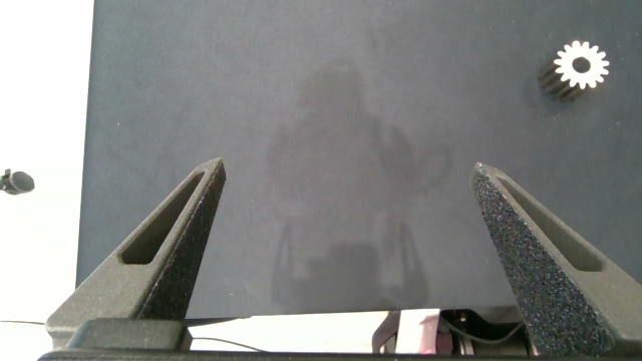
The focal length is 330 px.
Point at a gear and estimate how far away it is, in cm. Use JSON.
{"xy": [576, 70], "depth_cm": 27.8}
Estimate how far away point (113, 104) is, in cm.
32.6
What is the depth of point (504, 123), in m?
0.291
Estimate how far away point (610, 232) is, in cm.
27.1
